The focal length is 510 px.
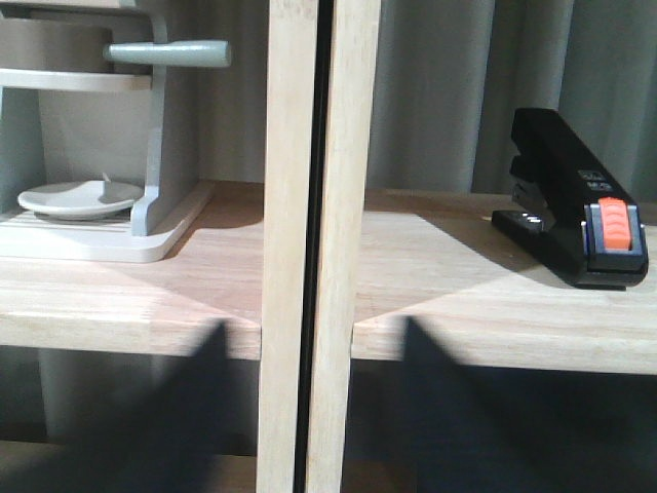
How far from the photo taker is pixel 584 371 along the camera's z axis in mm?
261

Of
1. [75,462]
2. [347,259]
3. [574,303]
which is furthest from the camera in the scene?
[574,303]

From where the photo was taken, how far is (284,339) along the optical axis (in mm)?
237

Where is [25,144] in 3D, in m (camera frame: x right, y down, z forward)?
(-0.251, -0.070, 0.443)

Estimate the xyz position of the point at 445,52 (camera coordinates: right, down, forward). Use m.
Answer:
(0.145, -0.191, 0.567)

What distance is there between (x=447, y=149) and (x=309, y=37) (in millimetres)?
448

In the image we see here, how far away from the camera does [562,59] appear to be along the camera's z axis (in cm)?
55.5

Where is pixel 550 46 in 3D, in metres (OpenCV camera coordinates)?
(0.255, -0.192, 0.550)

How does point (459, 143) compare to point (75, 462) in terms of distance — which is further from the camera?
point (459, 143)

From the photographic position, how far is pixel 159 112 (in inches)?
15.23

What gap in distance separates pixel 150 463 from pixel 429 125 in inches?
22.34

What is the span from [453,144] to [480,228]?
20.4 centimetres

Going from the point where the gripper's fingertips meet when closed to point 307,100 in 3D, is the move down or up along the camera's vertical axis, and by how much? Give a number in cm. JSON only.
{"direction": "up", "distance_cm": 7.7}

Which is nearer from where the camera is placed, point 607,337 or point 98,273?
point 607,337

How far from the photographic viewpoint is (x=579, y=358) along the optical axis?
25.5cm

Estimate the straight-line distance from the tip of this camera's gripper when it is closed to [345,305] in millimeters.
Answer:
106

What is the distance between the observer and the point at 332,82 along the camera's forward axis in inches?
7.37

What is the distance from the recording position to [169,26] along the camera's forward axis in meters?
0.356

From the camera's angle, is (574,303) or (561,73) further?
(561,73)

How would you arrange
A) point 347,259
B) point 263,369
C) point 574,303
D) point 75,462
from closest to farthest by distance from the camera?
1. point 75,462
2. point 347,259
3. point 263,369
4. point 574,303

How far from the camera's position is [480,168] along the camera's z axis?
609 mm

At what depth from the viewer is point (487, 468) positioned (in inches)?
2.55

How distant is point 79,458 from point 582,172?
346 millimetres

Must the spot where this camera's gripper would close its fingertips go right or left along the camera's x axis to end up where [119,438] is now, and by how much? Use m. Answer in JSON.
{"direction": "left", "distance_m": 0.028}

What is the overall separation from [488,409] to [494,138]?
0.559 meters

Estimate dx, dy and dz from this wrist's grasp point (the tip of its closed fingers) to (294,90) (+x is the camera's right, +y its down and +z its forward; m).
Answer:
(-0.008, -0.079, 0.066)

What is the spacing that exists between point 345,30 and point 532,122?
11.18 inches
